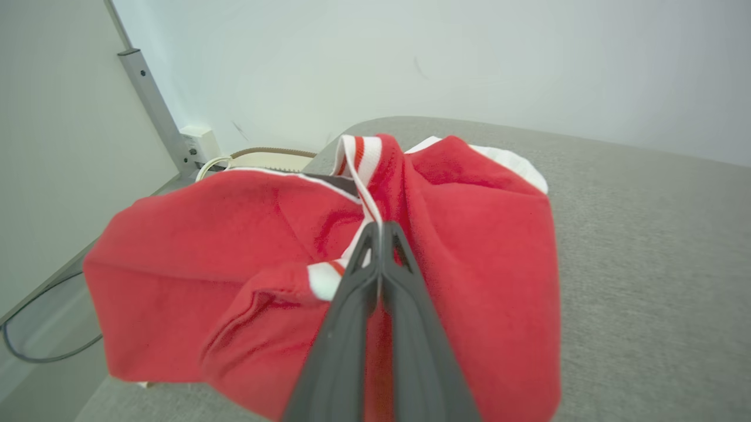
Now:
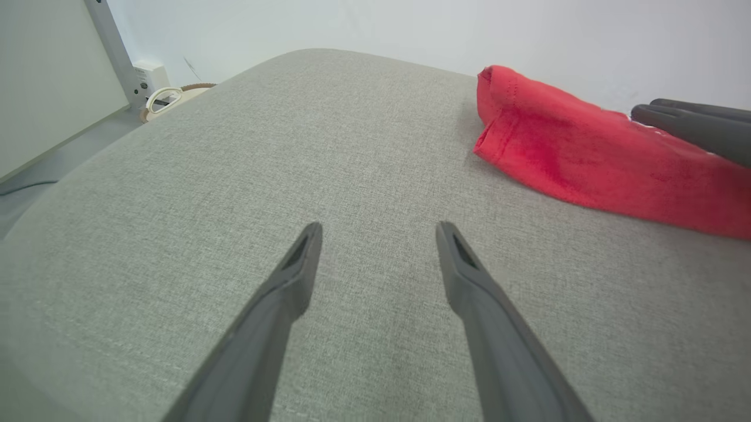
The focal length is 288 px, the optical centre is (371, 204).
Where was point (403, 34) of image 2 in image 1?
[491, 75]
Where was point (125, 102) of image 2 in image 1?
[175, 171]
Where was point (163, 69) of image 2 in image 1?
[212, 134]
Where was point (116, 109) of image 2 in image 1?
[166, 181]
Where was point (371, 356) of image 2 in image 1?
out of view
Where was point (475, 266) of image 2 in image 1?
on the gripper
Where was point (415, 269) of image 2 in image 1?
out of view
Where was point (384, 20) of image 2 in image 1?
[466, 60]
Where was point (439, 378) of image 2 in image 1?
out of view
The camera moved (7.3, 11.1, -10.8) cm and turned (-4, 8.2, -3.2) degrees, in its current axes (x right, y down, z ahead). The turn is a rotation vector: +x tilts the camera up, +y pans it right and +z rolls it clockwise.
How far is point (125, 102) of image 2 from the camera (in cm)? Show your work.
Same point in image 1: (175, 171)
Lens distortion: too large to triangulate
Depth by eye ≈ 70.8 cm
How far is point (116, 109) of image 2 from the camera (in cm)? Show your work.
Same point in image 1: (166, 181)
Lens distortion: too large to triangulate
Depth by eye ≈ 69.3 cm
